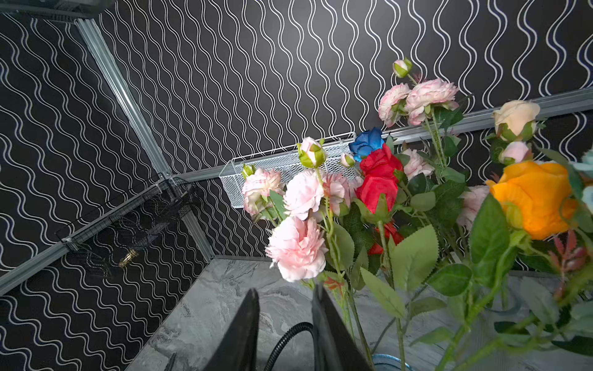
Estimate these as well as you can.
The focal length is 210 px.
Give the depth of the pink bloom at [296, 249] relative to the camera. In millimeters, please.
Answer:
Somewhere near 229 mm.
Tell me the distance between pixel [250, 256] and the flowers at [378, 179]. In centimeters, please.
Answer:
About 78.6 cm.
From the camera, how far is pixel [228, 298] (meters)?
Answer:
Maybe 0.743 m.
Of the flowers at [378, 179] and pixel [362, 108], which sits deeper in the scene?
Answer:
I'd go with pixel [362, 108].
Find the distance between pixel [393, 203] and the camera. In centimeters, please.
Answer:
27.1 cm.
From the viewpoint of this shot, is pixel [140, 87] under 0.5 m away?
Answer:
nope
